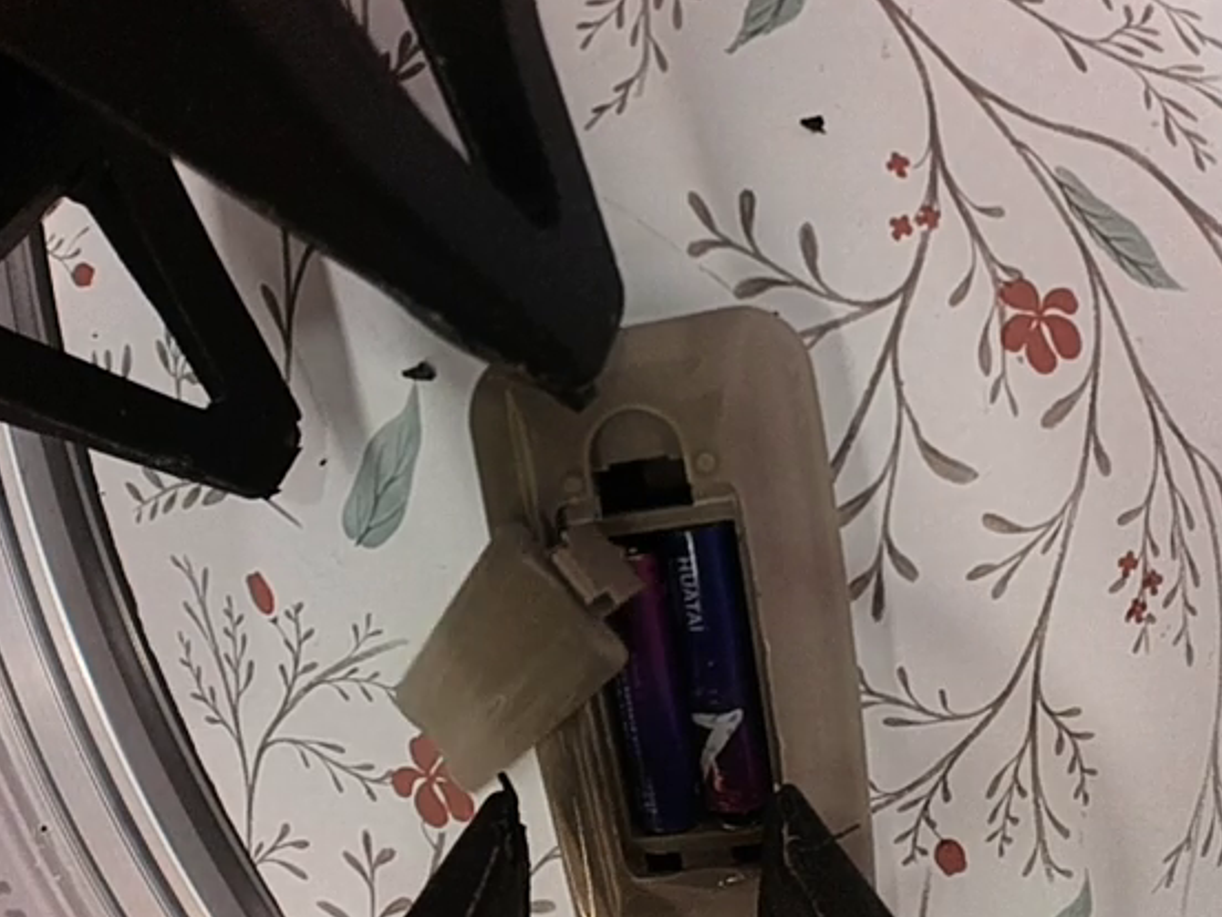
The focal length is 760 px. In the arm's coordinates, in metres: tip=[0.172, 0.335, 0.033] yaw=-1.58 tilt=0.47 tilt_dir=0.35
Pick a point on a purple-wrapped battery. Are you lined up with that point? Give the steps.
Purple-wrapped battery: at (651, 703)
Spot straight below the gripper: (649, 802)
Offset right in the picture ≈ 0.001 m
Offset up in the picture ≈ 0.016 m
Picture right, in the arm's axes = (cos(yaw), sin(yaw)) = (cos(-1.58), sin(-1.58)) = (-0.009, -1.000)
Picture up, in the arm's axes = (-sin(yaw), cos(yaw)) = (1.000, -0.009)
Move = offset right × picture right + offset up × picture up = 0.001 × (-0.009, -1.000) + 0.016 × (1.000, -0.009) = (0.016, -0.001) m
Target = tip + move = (0.172, 0.335) + (0.016, -0.001) = (0.188, 0.334) m
Distance to move = √(0.016² + (-0.001)²) = 0.016 m
Lined up (within 0.02 m)? 0.016 < 0.02, so yes
